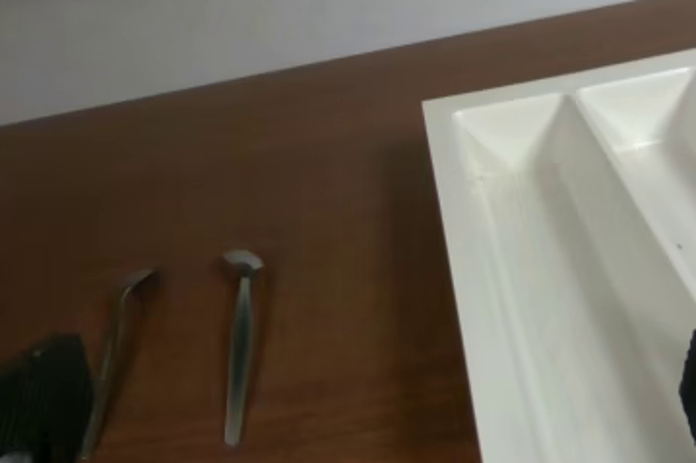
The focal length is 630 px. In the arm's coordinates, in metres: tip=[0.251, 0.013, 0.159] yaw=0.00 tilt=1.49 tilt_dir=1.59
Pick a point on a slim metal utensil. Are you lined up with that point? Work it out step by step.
Slim metal utensil: at (245, 262)
Where the gripper would land if it went straight down: below the image
Gap right in the image ≈ -0.125 m
Gap up in the image ≈ 0.230 m
Image right, in the arm's axes = (cos(yaw), sin(yaw)) = (cos(0.00), sin(0.00)) = (1.000, 0.000)
Image up, in the arm's axes = (-sin(yaw), cos(yaw)) = (0.000, 1.000)
Move = gap right × image right + gap up × image up = -0.125 × (1.000, 0.000) + 0.230 × (0.000, 1.000) = (-0.125, 0.230) m
New position = tip + move = (0.251, 0.013) + (-0.125, 0.230) = (0.126, 0.243) m
Distance to move = √((-0.125)² + 0.230²) = 0.262 m
Lined up (within 0.02 m)? 0.262 ≥ 0.02, so no
